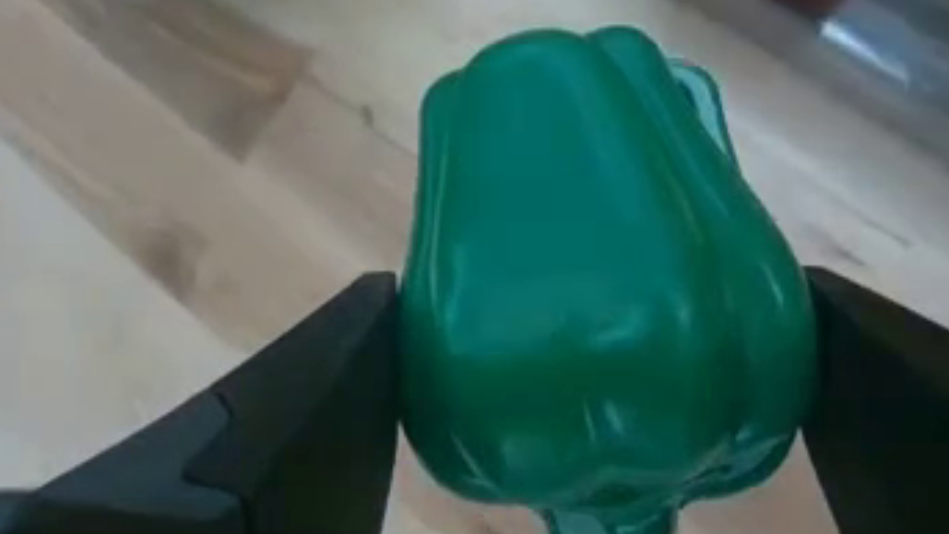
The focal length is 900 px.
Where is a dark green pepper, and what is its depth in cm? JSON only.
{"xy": [604, 305], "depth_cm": 8.3}
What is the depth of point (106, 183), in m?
0.278
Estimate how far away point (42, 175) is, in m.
0.284
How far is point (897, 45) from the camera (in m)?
0.223
